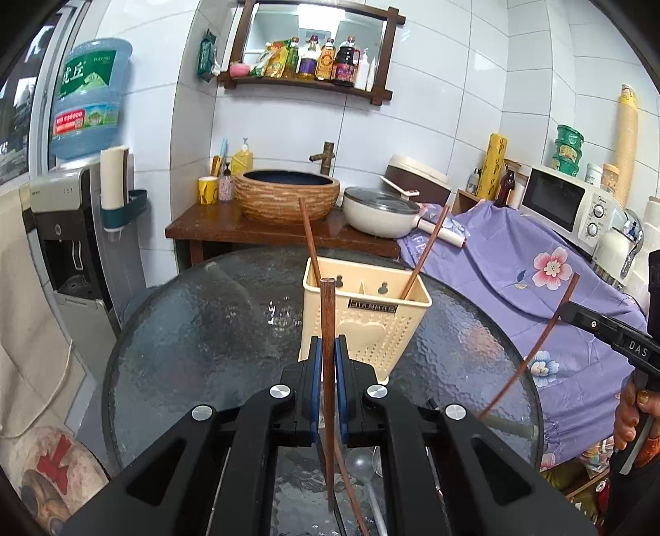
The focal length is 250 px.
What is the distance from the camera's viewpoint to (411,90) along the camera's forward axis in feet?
3.043

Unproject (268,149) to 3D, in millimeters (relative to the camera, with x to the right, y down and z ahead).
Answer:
(-280, -585, 1030)

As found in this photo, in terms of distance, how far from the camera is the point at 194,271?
0.517 m

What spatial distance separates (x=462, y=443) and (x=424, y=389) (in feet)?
1.117

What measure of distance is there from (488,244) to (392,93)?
786mm

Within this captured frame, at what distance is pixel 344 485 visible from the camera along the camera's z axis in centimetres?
20.8

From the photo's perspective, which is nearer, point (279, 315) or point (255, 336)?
point (255, 336)

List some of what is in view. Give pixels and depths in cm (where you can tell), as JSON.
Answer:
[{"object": "clear spoon", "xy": [360, 462]}, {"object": "cream utensil holder", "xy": [371, 326], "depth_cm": 28.0}, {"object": "round glass table", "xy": [198, 330]}]

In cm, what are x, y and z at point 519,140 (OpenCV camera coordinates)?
(99.6, -71.9, 89.7)

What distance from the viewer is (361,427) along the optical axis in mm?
66

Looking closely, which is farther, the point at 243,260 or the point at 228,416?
the point at 243,260

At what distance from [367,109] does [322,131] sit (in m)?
0.241

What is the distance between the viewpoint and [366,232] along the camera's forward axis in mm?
860

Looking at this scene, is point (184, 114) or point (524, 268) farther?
point (524, 268)

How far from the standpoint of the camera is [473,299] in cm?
74.0

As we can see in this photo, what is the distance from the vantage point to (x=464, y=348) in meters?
0.438

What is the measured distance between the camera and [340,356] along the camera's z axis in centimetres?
10.2

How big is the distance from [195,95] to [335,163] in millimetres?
699
